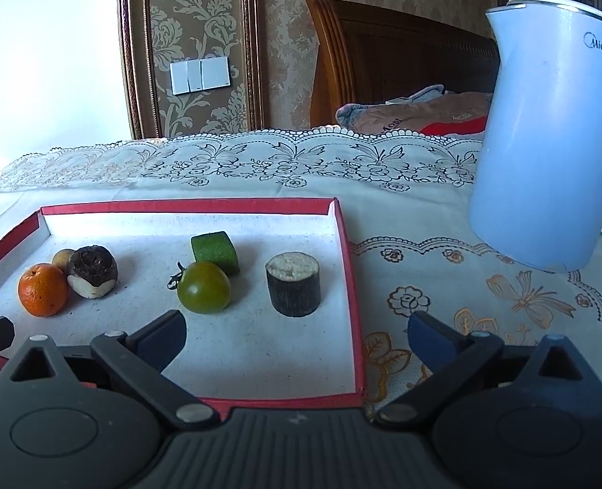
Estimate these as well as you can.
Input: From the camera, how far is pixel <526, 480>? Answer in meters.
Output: 0.035 meters.
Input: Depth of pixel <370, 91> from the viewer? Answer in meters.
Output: The camera is 1.141 meters from pixel <370, 91>.
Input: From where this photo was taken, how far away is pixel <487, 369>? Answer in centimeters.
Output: Estimated at 7.3 centimeters.
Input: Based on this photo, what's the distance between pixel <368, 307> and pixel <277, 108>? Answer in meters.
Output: Approximately 1.002 meters.
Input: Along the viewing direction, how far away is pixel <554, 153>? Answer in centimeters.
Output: Close to 21.3 centimeters.
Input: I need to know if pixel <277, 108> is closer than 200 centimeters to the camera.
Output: yes
